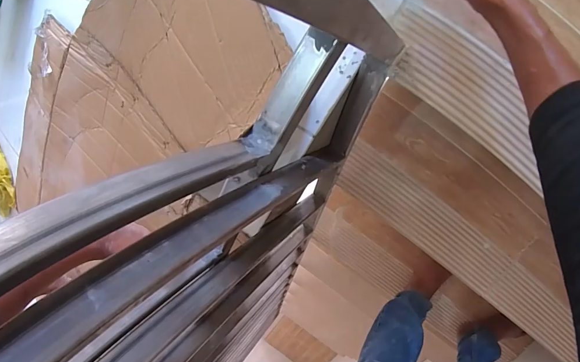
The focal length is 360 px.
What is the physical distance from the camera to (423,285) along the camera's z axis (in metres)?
0.88

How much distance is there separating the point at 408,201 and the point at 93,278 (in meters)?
0.59

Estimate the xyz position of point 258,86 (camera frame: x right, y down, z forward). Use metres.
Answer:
(-0.045, -0.131, 0.486)

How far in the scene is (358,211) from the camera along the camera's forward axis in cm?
92.8

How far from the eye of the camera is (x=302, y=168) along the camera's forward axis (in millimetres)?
456

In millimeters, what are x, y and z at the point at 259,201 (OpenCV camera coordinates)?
(-28, 19, 338)

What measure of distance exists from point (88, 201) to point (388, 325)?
74.0 cm

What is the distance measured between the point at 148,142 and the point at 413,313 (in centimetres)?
67.9

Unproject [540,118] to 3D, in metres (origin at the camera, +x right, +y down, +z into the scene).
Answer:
(0.168, -0.051, 0.202)

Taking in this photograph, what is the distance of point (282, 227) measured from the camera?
0.58 meters

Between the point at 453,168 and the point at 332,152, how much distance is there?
0.749 ft

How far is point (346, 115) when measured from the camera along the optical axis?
52.0 centimetres

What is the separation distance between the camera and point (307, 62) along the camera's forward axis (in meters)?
0.34

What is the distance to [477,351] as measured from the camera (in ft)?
2.38

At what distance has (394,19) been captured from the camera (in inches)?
15.91

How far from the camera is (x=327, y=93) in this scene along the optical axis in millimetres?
463
